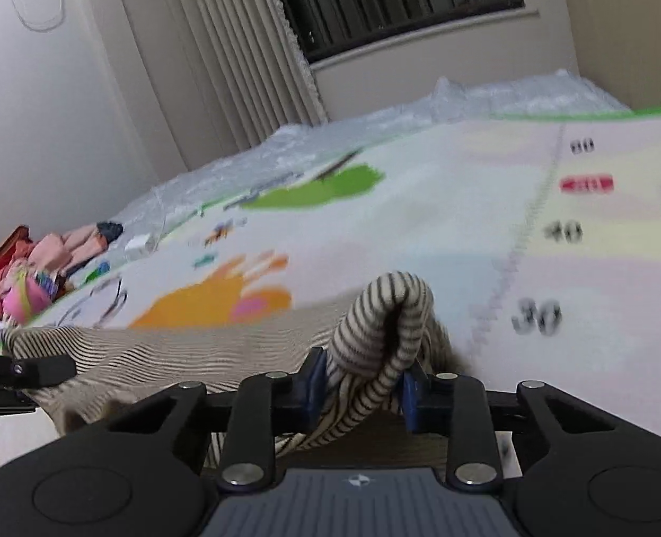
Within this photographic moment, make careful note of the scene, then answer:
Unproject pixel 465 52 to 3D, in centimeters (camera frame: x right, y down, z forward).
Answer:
(67.0, -111.0, 171.0)

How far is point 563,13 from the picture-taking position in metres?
1.355

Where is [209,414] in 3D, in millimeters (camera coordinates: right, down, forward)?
(-28, 34, 84)

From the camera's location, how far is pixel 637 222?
0.236 m

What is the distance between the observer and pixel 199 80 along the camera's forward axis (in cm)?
216.2

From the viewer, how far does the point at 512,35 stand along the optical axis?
61.24 inches

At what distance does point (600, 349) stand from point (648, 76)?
0.554 meters

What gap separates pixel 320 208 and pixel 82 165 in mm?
1576

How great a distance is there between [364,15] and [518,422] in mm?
2338

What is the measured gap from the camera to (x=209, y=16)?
1.952 m

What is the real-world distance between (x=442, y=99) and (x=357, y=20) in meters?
1.393

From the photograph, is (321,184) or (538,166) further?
(321,184)

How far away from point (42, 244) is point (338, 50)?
184.6cm

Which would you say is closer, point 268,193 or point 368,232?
point 368,232

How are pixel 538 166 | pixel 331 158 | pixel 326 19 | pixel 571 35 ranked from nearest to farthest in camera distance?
pixel 538 166, pixel 331 158, pixel 571 35, pixel 326 19

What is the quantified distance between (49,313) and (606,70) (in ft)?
4.134

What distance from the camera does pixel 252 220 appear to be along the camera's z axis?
1.967 feet

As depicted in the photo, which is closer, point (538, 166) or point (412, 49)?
point (538, 166)

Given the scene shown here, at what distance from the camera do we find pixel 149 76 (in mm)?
1843

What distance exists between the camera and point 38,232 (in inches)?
52.52

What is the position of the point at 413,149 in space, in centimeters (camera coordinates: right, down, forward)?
(12.9, -18.8, 59.3)

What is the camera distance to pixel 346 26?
1.974m

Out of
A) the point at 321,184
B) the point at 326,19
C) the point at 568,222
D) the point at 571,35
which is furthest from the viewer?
the point at 326,19
